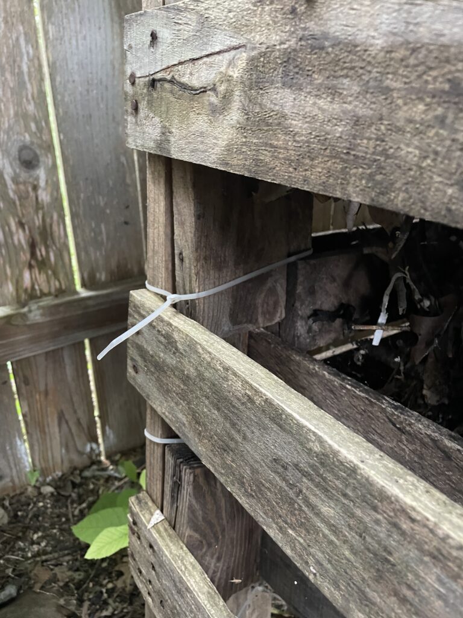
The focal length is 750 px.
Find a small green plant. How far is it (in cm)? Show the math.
Location: (110, 518)
Edge pixels: (88, 559), (134, 465)
Span in pixels = sqrt((134 - 88)^2 + (559 - 465)^2) = 105 px
Actual span ≈ 15.4 cm
Distance = focal length * actual span / span in pixels = 750 * 15.4 / 105 = 110.0 cm
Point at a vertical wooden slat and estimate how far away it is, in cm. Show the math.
Location: (56, 408)
Edge pixels: (50, 352), (66, 469)
Span in pixels = sqrt((66 - 50)^2 + (469 - 352)^2) = 118 px
Actual span ≈ 19.1 cm
Distance = focal length * actual span / span in pixels = 750 * 19.1 / 118 = 121.4 cm
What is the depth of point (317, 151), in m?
0.595
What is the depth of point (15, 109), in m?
1.041
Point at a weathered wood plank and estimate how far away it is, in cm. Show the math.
Location: (233, 246)
Edge pixels: (217, 171), (248, 329)
Span in pixels = sqrt((248 - 217)^2 + (329 - 171)^2) = 161 px
Actual span ≈ 16.6 cm
Distance = focal length * actual span / span in pixels = 750 * 16.6 / 161 = 77.3 cm
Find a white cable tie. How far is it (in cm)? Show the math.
Location: (196, 295)
Edge pixels: (98, 355), (311, 249)
Span in pixels = sqrt((311 - 98)^2 + (355 - 249)^2) = 238 px
Actual span ≈ 24.9 cm
Distance = focal length * actual span / span in pixels = 750 * 24.9 / 238 = 78.5 cm
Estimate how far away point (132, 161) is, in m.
1.155
